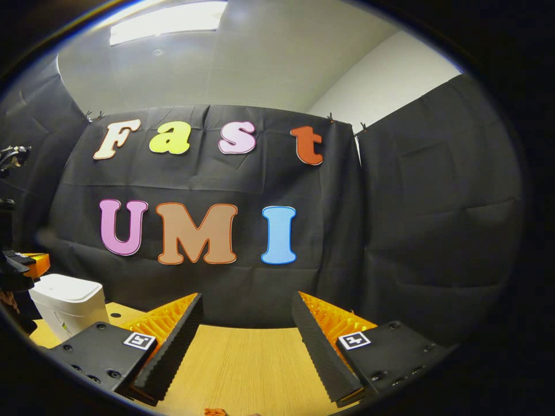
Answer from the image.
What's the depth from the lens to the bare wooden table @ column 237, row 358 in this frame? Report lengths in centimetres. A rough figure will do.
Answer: It's 40 cm away.
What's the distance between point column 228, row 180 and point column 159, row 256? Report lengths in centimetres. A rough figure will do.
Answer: Close to 49 cm.
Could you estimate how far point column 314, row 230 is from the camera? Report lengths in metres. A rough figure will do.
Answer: It's 0.84 m away.
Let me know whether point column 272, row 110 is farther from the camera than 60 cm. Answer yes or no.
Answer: yes
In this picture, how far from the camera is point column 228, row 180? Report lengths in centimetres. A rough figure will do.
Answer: Roughly 83 cm.
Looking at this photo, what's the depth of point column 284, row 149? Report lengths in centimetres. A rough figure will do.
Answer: That's 94 cm.
